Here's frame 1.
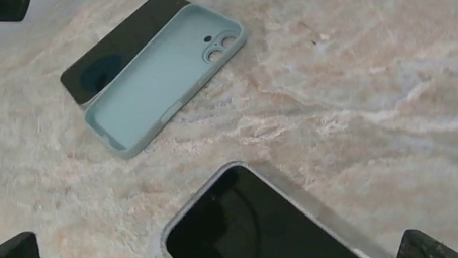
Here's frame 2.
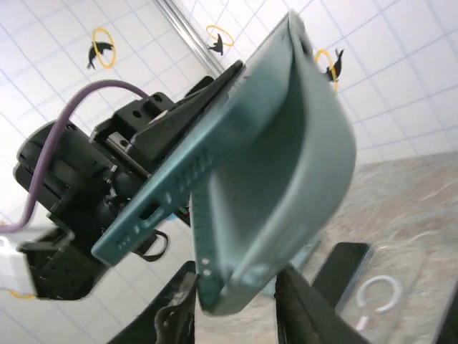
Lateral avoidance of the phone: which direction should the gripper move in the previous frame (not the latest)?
right

